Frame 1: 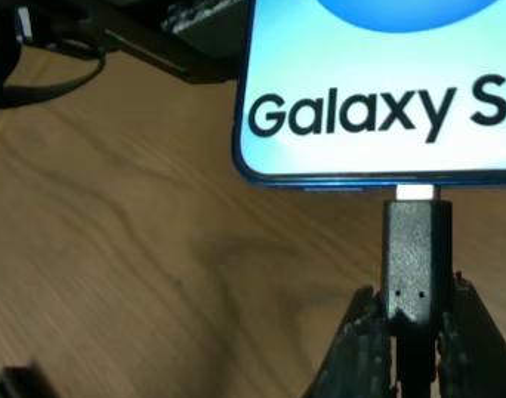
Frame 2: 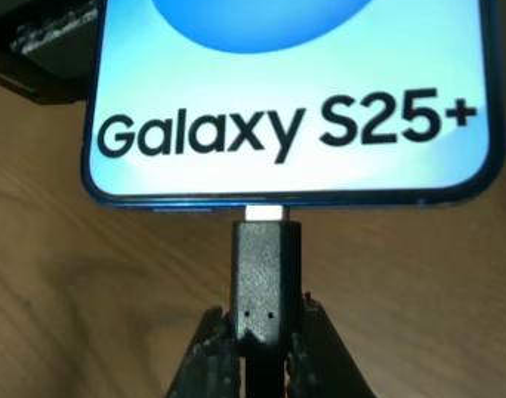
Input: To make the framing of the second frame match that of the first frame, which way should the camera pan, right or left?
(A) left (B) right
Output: (A)
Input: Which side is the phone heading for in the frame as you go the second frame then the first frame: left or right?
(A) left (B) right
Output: (B)
